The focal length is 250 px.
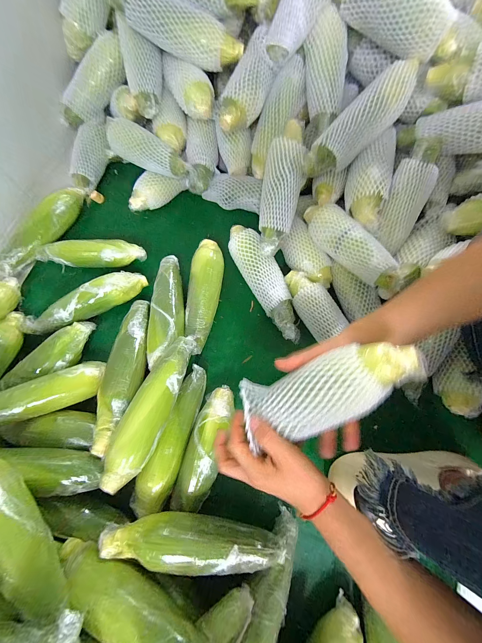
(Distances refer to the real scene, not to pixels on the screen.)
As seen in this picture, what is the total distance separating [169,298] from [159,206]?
0.854 ft

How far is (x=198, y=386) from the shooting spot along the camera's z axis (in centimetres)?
44.2

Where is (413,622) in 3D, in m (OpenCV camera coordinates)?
(0.142, 0.248, 0.204)

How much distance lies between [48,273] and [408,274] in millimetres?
730

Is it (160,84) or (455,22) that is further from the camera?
(160,84)

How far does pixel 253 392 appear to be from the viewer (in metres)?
0.322

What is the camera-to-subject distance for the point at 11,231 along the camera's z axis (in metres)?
0.501

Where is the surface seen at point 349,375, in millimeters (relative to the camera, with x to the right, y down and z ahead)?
(110, 55, 251)

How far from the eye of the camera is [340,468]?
1.347 ft

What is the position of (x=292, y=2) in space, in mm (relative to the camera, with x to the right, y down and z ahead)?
(86, -536, 416)

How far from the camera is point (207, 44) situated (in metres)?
0.455

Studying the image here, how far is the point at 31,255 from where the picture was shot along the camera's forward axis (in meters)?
0.515

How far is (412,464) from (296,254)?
418 millimetres

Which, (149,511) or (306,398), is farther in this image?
(149,511)

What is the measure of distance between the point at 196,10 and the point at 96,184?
0.381 meters

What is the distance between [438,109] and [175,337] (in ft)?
2.131

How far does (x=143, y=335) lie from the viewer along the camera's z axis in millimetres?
459

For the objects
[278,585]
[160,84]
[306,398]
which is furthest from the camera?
[160,84]

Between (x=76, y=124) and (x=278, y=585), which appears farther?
(x=76, y=124)

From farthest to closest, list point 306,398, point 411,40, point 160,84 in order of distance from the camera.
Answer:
point 160,84 > point 411,40 > point 306,398

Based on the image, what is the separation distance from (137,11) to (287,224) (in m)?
0.459

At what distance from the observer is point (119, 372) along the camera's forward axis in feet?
1.350

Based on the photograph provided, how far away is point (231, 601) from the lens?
0.319 meters
